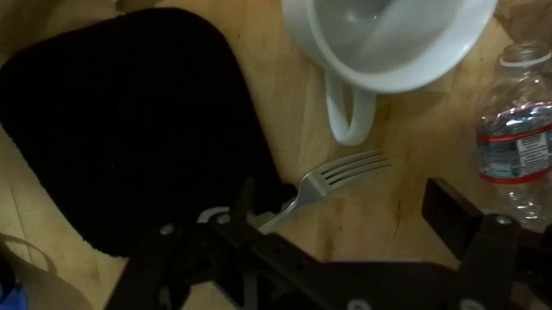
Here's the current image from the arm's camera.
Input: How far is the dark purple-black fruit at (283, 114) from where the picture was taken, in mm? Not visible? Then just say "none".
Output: none
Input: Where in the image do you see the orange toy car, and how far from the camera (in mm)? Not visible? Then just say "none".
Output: none
Input: Between the spot at pixel (243, 215) and the spot at pixel (412, 47), which is further from where the shot was taken?
Output: the spot at pixel (412, 47)
Input: From the mug at (302, 25), how far is the spot at pixel (41, 244), in mm? Not visible? Then just say "none".
Output: 260 mm
Input: What's the camera's distance to the spot at pixel (18, 263), in mm?
Output: 253 mm
